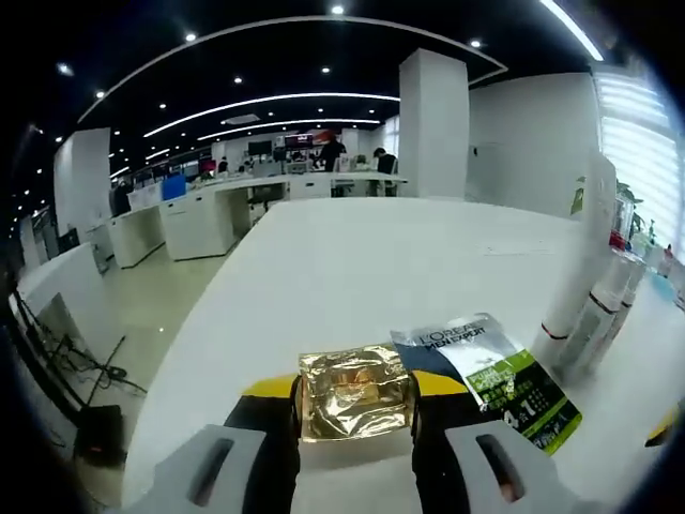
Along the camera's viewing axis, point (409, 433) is 10.4 centimetres out.
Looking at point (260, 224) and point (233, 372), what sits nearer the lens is point (233, 372).
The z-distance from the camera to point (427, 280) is 27.6 centimetres.
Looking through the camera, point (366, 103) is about 422.2 centimetres away.
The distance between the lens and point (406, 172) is 258.5 centimetres.
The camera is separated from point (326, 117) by 454.3 centimetres.
